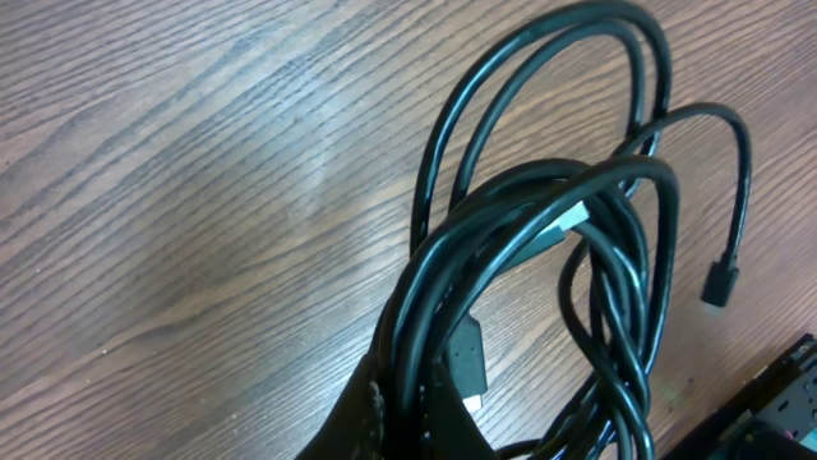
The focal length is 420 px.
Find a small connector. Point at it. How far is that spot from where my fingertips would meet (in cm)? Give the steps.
Where the fingertips would meet: at (405, 377), depth ≈ 9.5 cm
Small connector: at (721, 276), depth ≈ 39.7 cm
Forward = object depth − fingertip depth = 39.7 − 9.5 = 30.2 cm
Right of the fingertips ≈ 30.3 cm
Down from the fingertips ≈ 1.1 cm
Distance = √(forward² + right² + down²) = √(30.2² + 30.3² + 1.1²) = 42.8 cm
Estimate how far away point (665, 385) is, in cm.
39.3
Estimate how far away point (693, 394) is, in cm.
40.6
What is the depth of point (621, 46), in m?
0.331
